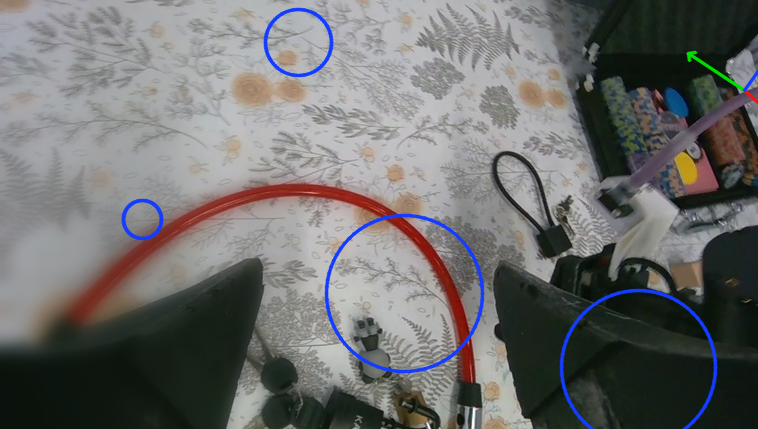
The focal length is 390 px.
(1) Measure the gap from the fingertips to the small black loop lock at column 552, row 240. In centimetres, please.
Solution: 36.1
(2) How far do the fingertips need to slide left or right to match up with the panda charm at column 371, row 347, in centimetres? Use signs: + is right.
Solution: -0.7
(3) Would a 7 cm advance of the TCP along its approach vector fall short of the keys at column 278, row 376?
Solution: no
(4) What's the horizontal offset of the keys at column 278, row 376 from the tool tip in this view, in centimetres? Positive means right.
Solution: -8.7
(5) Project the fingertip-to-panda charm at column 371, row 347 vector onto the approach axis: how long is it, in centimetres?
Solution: 5.8
